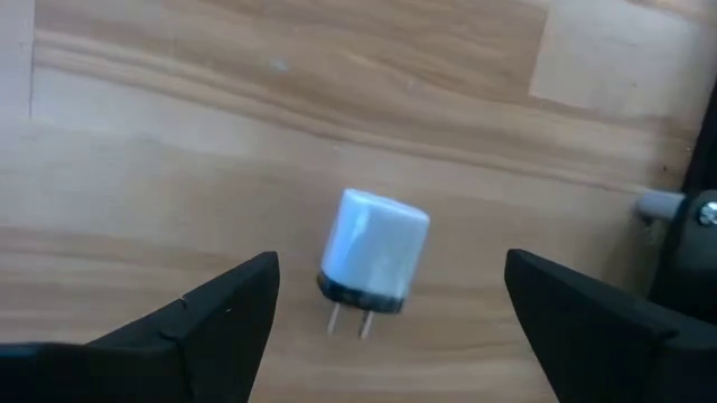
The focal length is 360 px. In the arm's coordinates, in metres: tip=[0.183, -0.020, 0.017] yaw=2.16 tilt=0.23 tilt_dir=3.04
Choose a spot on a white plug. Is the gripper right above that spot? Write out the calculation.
White plug: pixel (372, 260)
Where the gripper would land: (392, 251)
Error right in the picture ≈ -0.007 m
Error up in the picture ≈ -0.003 m
Picture right, in the arm's axes = (cos(yaw), sin(yaw)) = (cos(2.16), sin(2.16)) = (-0.556, 0.831)
Picture up, in the arm's axes = (-sin(yaw), cos(yaw)) = (-0.831, -0.556)
Move = error right × picture right + error up × picture up = -0.007 × (-0.556, 0.831) + (-0.003) × (-0.831, -0.556) = (0.006, -0.004) m
Target = tip + move = (0.183, -0.020) + (0.006, -0.004) = (0.189, -0.024) m
Length of the move = √(0.006² + (-0.004)²) = 0.007 m
Lined up (within 0.02 m)? 0.007 < 0.02, so yes
